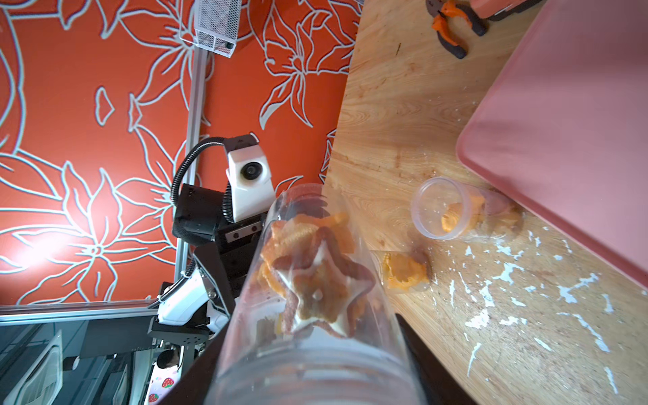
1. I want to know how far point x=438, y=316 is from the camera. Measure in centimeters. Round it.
36 cm
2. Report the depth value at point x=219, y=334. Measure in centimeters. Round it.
8 cm
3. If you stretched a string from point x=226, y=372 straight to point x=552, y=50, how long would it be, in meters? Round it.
0.42 m
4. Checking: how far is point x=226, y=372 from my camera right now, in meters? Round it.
0.07 m
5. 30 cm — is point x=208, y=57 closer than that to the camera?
Nope
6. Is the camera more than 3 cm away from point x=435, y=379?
Yep
